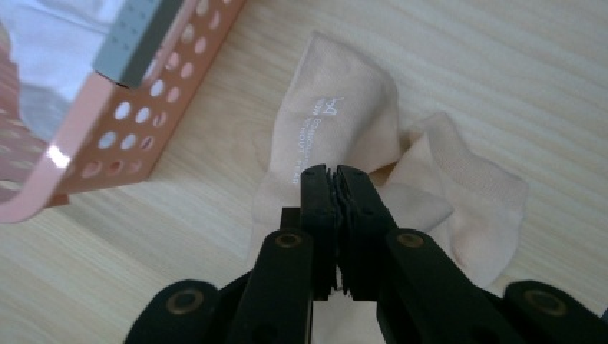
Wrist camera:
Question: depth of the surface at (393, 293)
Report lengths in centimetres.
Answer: 6.7

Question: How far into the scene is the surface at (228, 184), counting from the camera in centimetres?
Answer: 18.7

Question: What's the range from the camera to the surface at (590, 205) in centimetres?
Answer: 16.5

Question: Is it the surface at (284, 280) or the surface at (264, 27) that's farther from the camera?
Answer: surface at (264, 27)

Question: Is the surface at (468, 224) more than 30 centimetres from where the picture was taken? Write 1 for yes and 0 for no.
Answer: 0

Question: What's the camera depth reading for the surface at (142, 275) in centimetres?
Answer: 19.4

